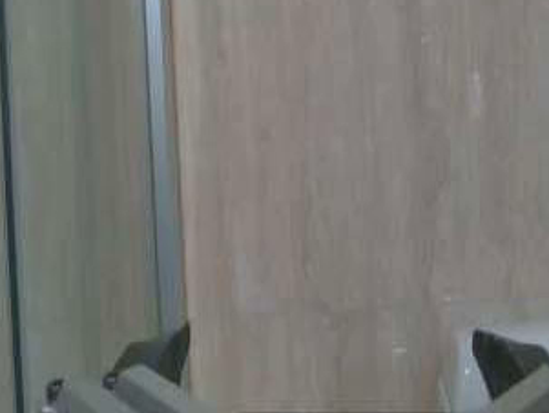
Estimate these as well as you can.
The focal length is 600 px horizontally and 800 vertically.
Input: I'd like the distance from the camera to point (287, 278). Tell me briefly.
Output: Looking through the camera, point (287, 278) is about 0.824 metres away.
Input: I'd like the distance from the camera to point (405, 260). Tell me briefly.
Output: Looking through the camera, point (405, 260) is about 0.807 metres away.
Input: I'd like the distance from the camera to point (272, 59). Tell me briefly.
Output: Looking through the camera, point (272, 59) is about 0.838 metres away.
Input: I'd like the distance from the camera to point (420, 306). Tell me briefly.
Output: Looking through the camera, point (420, 306) is about 0.803 metres away.
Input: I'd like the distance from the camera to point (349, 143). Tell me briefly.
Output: Looking through the camera, point (349, 143) is about 0.821 metres away.
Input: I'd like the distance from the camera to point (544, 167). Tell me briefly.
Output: Looking through the camera, point (544, 167) is about 0.788 metres away.
